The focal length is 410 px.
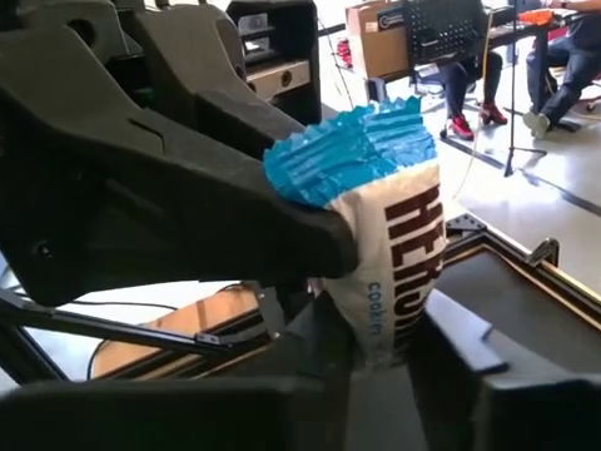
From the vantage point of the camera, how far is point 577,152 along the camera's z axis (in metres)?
2.59

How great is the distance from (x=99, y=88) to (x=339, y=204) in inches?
2.27

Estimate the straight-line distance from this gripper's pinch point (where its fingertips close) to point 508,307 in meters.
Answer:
0.59

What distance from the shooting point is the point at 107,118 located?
0.278ft

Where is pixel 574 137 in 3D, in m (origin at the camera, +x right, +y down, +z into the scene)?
(2.007, -0.649, 2.769)

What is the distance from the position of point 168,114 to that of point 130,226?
0.099ft

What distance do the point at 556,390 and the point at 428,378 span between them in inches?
1.64

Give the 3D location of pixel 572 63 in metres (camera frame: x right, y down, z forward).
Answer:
(1.939, -1.158, 2.683)

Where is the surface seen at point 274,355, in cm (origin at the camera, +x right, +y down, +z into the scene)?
(-0.4, 2.0, 6.5)

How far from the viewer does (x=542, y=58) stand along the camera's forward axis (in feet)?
9.33

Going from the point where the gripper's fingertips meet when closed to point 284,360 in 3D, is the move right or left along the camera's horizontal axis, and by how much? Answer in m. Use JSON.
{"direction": "left", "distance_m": 0.025}

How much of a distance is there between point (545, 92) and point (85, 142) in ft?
11.81

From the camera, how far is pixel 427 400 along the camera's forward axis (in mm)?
80

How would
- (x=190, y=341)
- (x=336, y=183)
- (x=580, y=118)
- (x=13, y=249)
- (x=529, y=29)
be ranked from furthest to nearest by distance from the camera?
(x=580, y=118), (x=529, y=29), (x=190, y=341), (x=13, y=249), (x=336, y=183)

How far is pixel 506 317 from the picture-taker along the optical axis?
0.58m

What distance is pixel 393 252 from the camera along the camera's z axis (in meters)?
0.07

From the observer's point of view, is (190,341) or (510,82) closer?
(190,341)

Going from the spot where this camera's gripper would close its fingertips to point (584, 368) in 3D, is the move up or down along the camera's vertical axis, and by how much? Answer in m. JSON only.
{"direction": "down", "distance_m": 0.167}

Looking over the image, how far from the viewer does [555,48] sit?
284.1 centimetres

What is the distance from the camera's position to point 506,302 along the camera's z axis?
23.90 inches

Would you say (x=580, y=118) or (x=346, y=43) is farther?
(x=580, y=118)

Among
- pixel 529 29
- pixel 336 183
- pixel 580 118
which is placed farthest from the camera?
pixel 580 118

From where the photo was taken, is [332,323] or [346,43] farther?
[346,43]

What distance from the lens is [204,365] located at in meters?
0.66

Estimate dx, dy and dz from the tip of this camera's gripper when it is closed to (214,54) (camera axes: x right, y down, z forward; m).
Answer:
(-0.044, -0.063, 0.001)

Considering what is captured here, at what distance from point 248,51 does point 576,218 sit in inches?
94.28

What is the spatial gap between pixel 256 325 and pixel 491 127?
10.261ft
